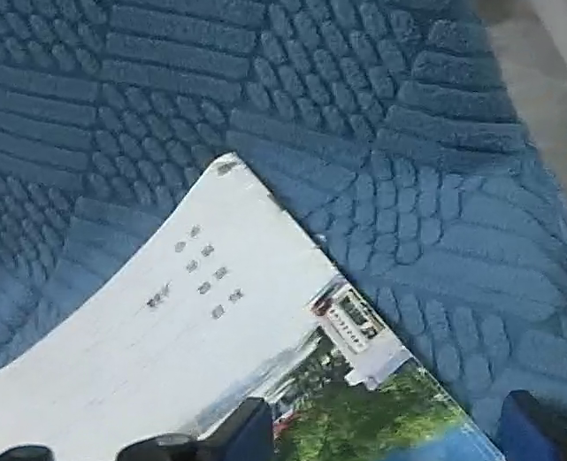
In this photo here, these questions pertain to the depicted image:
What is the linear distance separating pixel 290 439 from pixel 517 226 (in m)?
0.100

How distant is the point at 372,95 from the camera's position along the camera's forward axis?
0.233 meters

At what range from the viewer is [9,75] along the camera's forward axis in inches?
10.29

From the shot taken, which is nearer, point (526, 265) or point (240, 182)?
point (526, 265)

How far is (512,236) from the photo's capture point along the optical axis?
20.2 centimetres

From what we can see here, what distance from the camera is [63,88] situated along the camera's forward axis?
263 mm

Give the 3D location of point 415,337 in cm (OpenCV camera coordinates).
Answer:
(3.9, 3.2, 18.9)

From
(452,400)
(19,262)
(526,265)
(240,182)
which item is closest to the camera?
(452,400)

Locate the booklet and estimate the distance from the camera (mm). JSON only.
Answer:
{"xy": [215, 364], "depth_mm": 219}

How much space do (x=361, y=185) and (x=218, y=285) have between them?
0.066 metres

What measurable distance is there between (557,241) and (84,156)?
203 millimetres

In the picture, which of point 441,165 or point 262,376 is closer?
point 262,376

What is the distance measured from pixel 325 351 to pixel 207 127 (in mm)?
117

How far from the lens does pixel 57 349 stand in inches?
10.93

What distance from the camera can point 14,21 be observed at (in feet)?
0.799

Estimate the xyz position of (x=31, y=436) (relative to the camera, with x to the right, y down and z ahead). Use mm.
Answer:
(-106, 82, 246)

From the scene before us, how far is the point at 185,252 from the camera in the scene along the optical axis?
0.878ft

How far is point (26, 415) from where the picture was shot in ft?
0.847
